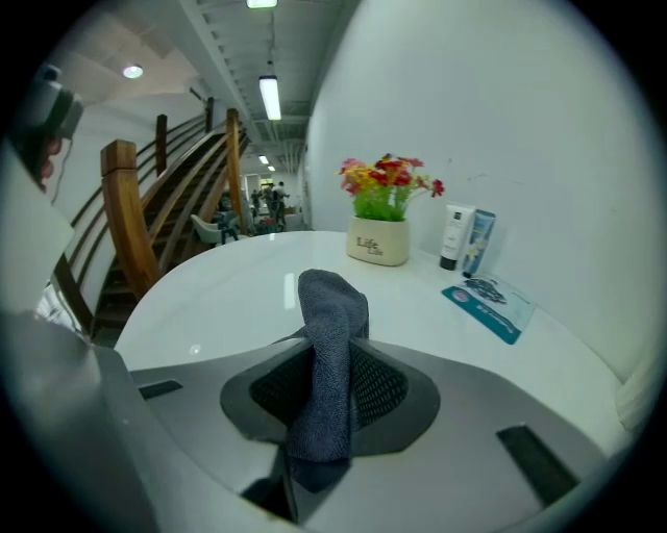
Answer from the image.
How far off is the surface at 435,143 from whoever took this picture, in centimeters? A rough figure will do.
29 centimeters
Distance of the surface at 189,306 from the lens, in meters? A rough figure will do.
0.17 meters
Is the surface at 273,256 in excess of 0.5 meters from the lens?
nope
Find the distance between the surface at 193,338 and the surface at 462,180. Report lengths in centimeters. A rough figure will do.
51 centimeters
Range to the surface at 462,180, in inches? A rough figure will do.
10 inches
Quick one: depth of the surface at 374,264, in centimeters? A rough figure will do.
28 centimeters
